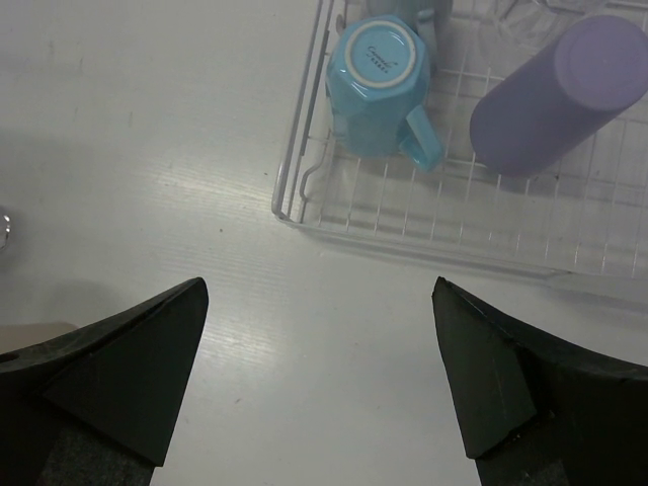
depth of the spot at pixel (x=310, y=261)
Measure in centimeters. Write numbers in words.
Forty-two centimetres.
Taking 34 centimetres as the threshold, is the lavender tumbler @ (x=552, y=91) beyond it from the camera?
No.
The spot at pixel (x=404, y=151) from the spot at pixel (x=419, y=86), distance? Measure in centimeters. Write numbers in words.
Eight centimetres.
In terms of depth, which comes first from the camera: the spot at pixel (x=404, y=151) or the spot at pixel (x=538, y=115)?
The spot at pixel (x=538, y=115).
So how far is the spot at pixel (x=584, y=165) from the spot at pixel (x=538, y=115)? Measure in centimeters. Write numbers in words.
Eighteen centimetres.
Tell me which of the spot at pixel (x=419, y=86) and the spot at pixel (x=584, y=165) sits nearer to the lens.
The spot at pixel (x=419, y=86).
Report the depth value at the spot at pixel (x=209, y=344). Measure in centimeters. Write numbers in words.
Forty-two centimetres.
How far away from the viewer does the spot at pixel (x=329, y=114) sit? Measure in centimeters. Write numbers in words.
Forty-two centimetres.
